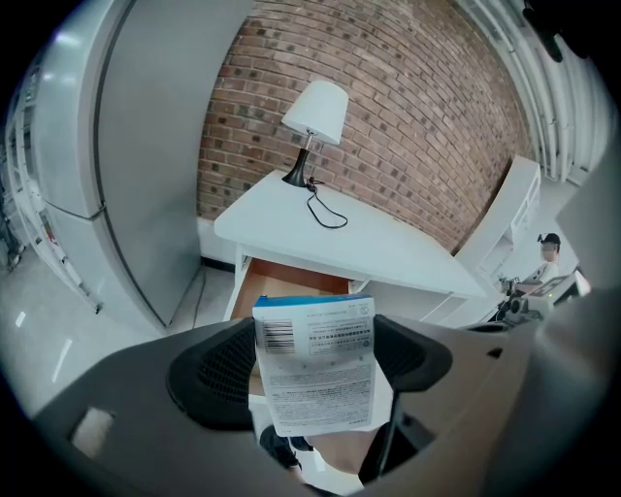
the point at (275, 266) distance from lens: 405 mm
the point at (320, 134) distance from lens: 403 mm
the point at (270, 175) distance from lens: 533 mm
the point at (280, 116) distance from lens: 529 mm
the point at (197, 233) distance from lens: 761 mm
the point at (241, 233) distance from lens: 205 mm
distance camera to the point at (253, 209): 274 mm
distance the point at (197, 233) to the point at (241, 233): 823 mm
